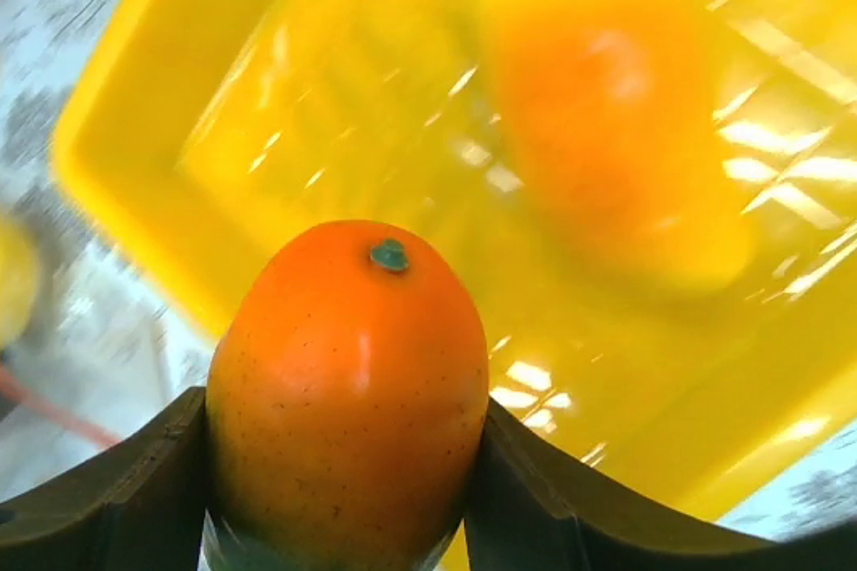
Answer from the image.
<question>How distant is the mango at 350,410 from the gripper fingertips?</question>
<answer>~51 mm</answer>
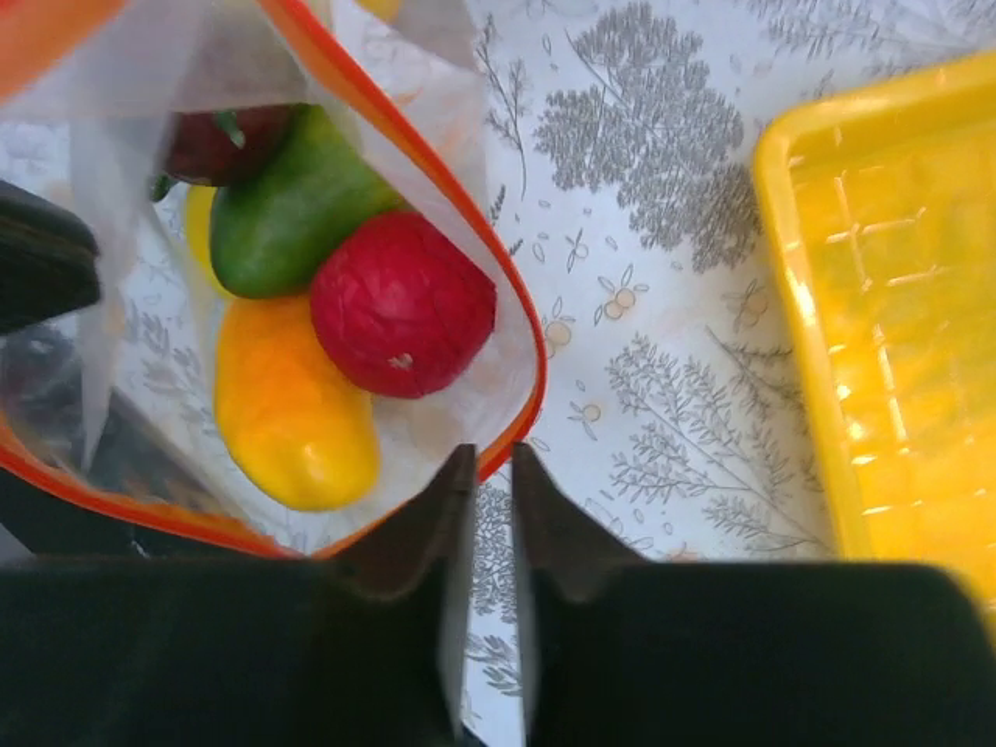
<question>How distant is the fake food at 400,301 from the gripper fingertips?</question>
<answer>~71 mm</answer>
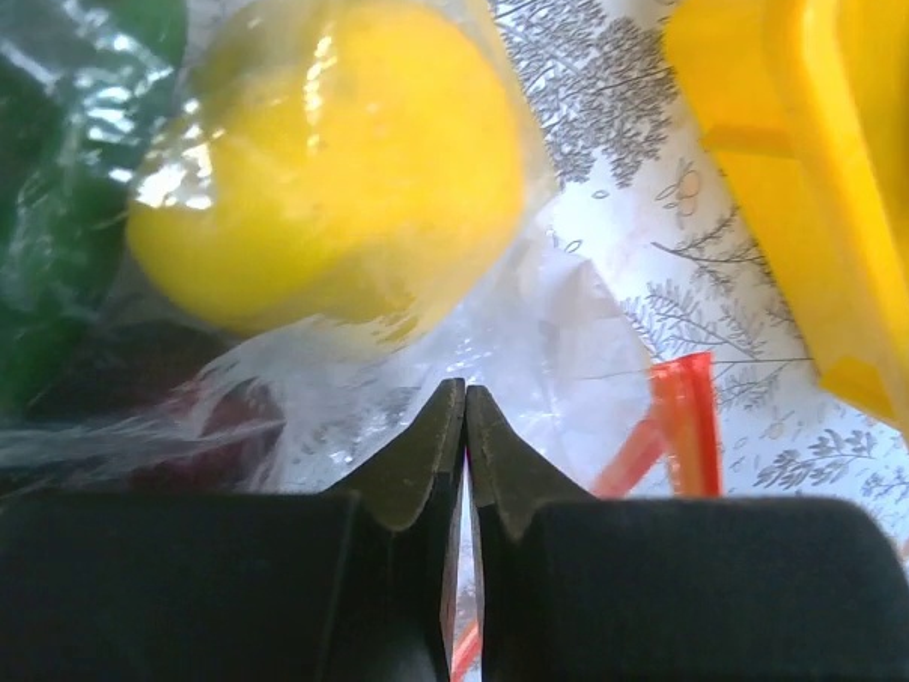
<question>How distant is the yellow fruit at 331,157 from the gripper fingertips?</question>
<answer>~70 mm</answer>
